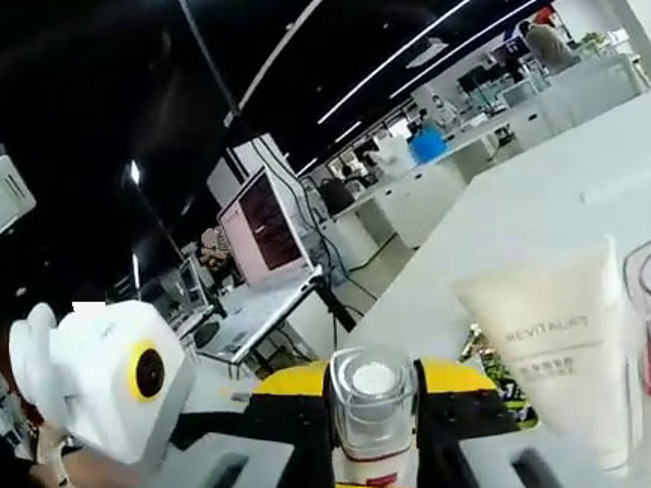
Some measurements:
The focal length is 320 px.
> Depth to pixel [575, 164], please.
Around 53.3cm
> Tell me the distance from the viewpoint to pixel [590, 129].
Around 62.2cm
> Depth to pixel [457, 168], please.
Around 269.5cm
